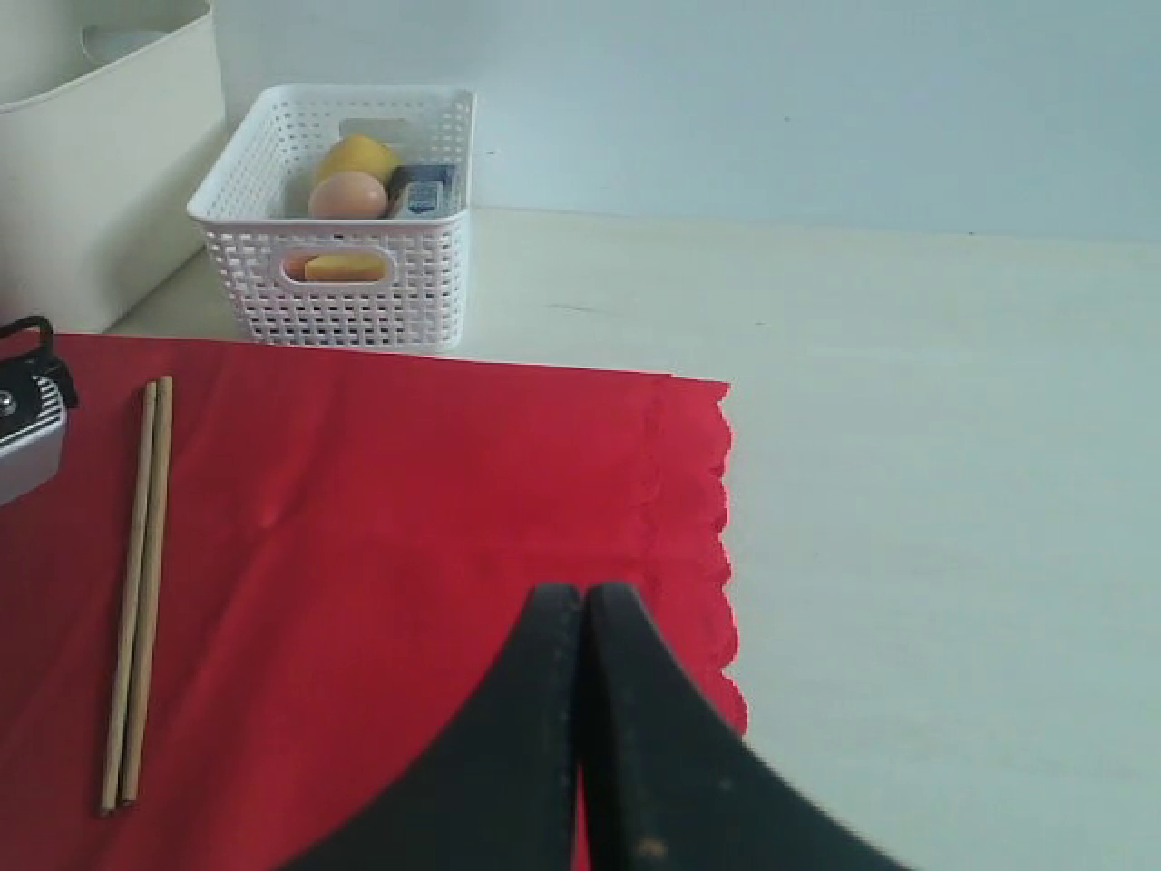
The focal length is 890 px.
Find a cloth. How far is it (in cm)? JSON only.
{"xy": [372, 507], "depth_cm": 41.7}
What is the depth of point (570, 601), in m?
0.109
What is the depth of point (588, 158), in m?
0.660
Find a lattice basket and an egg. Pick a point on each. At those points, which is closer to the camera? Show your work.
Lattice basket: at (418, 291), depth: about 50.0 cm
Egg: at (352, 195), depth: about 57.6 cm
Compare the depths: 50.0 < 57.6
Closer to the camera: lattice basket
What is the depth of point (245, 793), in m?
0.309
